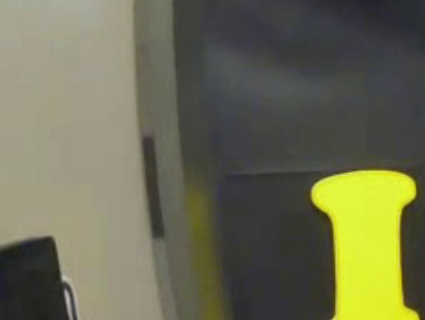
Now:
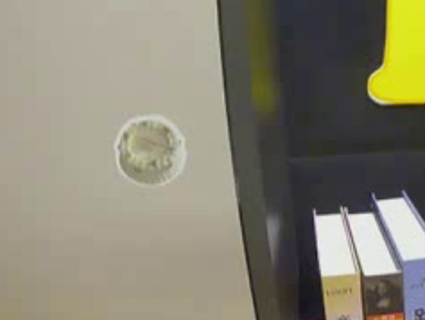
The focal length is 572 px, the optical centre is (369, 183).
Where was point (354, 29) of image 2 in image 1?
[305, 285]
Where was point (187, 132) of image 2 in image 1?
out of view
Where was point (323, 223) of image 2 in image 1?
out of view
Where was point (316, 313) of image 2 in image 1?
out of view
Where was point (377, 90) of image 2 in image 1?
out of view
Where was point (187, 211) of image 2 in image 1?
out of view
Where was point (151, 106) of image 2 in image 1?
out of view
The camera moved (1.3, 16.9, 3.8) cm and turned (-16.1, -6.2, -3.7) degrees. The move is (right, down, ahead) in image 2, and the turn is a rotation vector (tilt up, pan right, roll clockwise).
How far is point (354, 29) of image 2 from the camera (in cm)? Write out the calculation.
Match in image 1: (305, 285)
Lens distortion: too large to triangulate
Estimated depth ≈ 77.8 cm
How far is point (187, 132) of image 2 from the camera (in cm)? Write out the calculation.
Match in image 1: out of view, so can't triangulate
Estimated depth ≈ 34.2 cm
